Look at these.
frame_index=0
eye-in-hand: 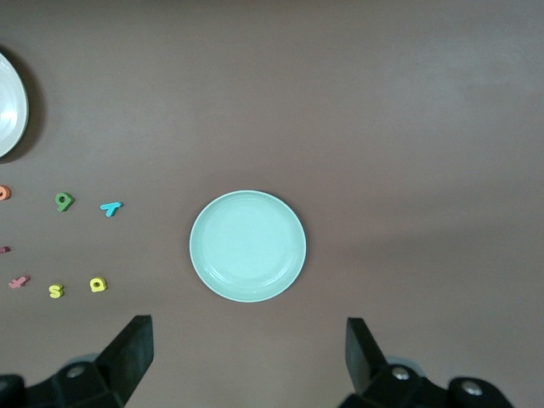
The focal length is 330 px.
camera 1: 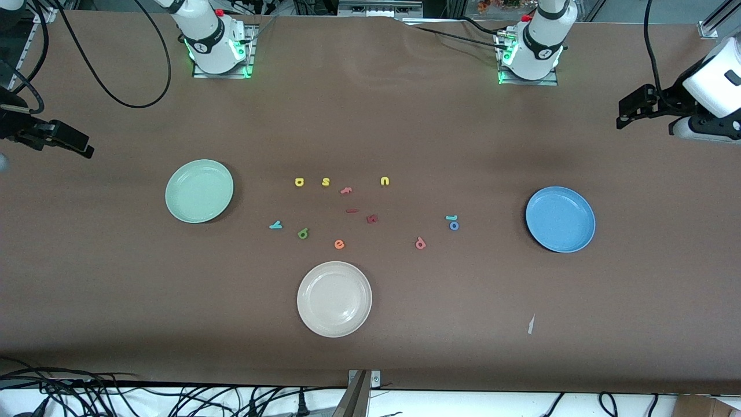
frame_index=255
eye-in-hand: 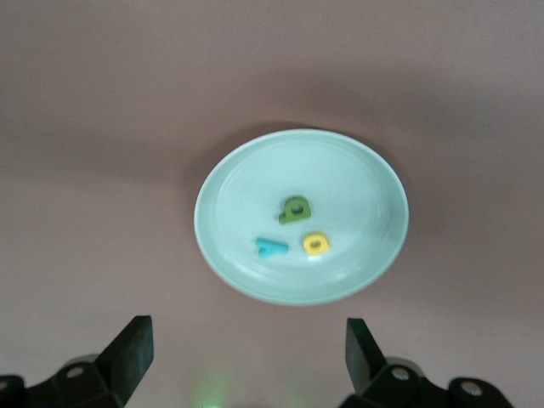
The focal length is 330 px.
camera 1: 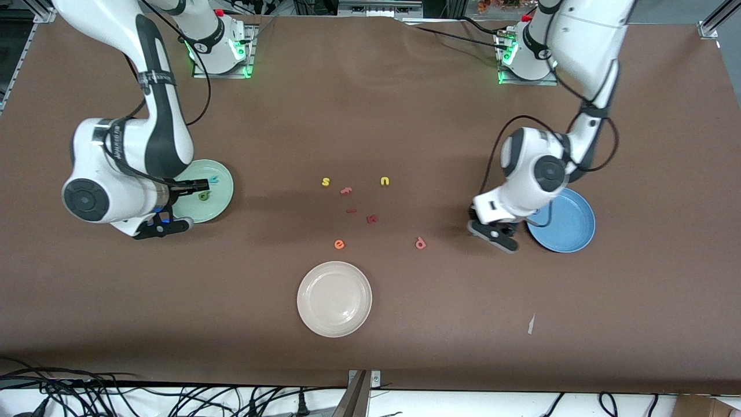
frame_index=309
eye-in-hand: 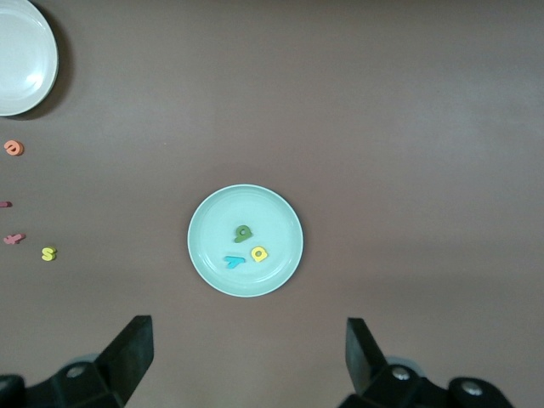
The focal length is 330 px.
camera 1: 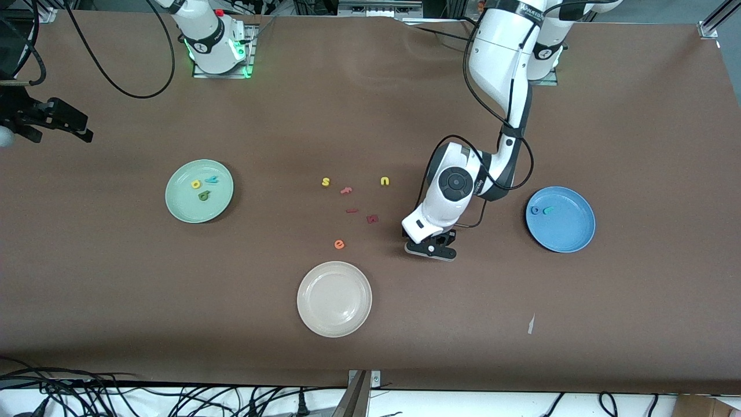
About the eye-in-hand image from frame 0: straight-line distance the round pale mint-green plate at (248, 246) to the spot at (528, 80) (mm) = 545
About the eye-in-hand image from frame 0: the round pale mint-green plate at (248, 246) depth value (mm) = 582
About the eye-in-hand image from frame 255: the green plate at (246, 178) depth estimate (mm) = 299
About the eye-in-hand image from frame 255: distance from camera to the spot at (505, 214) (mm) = 322
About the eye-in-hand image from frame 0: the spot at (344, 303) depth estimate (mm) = 606
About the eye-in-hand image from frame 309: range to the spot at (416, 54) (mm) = 543
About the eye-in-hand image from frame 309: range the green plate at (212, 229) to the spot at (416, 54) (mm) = 456
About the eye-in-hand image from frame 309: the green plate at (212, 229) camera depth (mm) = 581
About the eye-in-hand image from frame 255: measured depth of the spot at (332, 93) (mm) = 266
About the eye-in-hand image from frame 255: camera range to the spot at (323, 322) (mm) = 414
